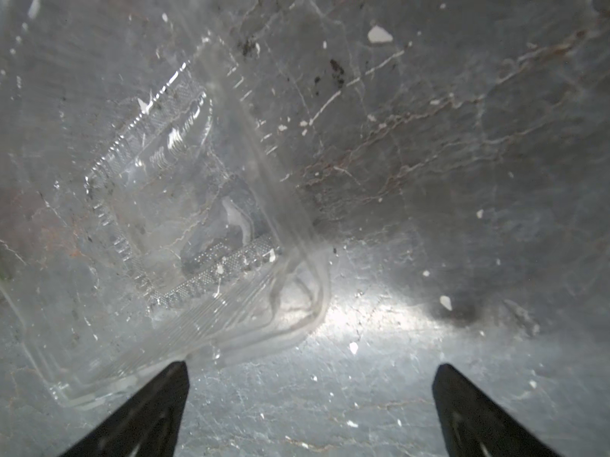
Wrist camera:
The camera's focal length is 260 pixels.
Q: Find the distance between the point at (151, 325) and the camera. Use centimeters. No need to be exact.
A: I'd estimate 19 centimeters.
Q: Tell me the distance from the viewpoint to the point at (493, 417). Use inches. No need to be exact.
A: 3 inches or so.
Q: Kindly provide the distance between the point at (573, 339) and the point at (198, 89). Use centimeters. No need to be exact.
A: It's about 19 centimeters.
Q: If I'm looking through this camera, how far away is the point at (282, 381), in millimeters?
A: Somewhere near 156 millimeters.
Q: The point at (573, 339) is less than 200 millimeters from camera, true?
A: yep
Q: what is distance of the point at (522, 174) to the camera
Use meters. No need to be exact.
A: Depth: 0.09 meters.
